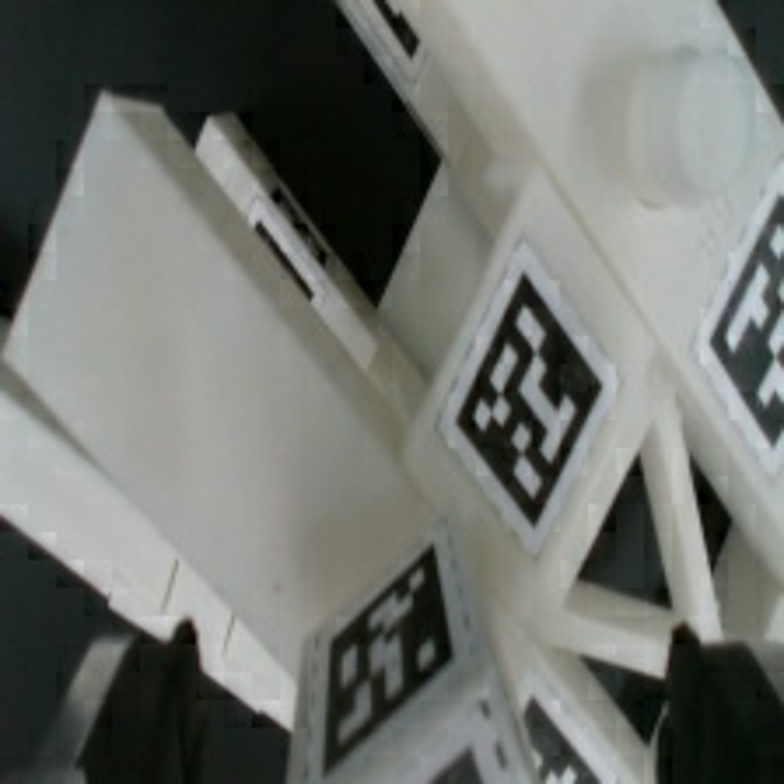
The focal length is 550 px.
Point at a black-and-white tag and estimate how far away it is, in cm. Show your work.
Position in the image: (533, 390)
Endpoints: (462, 365), (594, 430)
Apparent span = sqrt((594 - 462)**2 + (430 - 365)**2) = 147 px
Real span ~ 2.8 cm
Distance = focal length * real span / apparent span = 550 * 2.8 / 147 = 10.5 cm
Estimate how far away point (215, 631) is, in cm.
17.3
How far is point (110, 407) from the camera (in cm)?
10.0
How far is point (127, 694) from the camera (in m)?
0.069
